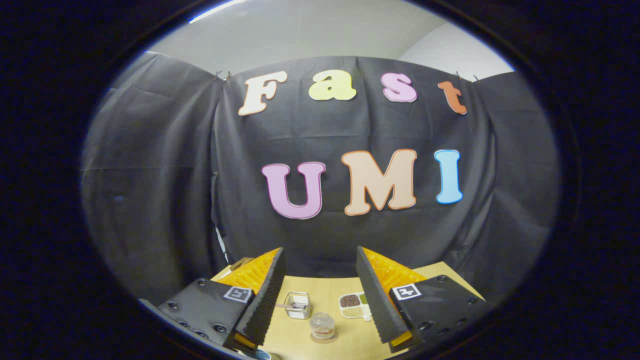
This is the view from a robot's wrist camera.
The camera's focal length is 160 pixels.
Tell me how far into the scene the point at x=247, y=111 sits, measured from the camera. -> 86.8 cm.
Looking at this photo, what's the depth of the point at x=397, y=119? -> 70.3 cm.
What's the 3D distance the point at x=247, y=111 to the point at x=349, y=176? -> 79.2 cm.
